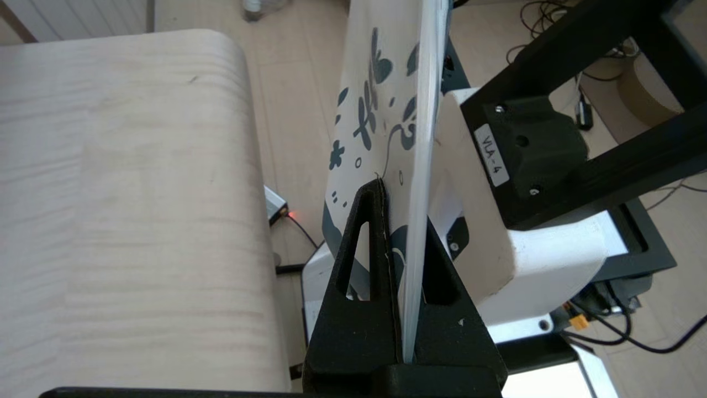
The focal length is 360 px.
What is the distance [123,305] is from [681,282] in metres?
1.43

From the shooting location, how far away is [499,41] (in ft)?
4.87

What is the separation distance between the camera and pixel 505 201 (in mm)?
206

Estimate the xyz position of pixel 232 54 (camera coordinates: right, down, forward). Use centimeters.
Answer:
(-12.6, -15.3, 36.5)

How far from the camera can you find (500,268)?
0.22 metres

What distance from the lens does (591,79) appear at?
4.756ft

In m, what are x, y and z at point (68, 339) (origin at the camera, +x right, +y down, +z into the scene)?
(-0.185, 0.087, 0.229)

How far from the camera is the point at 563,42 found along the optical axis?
19.6 centimetres

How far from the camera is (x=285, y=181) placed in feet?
3.72

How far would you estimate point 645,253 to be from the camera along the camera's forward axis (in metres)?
0.41

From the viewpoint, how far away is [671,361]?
984 millimetres

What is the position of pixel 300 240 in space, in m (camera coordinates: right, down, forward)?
(-0.163, 0.105, 1.052)

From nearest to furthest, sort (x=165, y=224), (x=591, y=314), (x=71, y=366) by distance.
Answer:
(x=71, y=366), (x=165, y=224), (x=591, y=314)

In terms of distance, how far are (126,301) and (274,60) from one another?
1280 mm

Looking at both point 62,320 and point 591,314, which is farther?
point 591,314

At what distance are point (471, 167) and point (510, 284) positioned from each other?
7.7 cm

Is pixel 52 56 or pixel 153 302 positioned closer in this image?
pixel 153 302

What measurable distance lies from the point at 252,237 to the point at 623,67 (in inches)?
69.91

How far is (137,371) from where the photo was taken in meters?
0.22

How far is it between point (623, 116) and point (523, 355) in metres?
1.40

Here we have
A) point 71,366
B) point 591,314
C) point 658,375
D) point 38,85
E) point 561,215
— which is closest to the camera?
point 561,215

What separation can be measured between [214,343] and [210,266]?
0.05 m

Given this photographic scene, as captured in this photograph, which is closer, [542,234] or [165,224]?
[542,234]
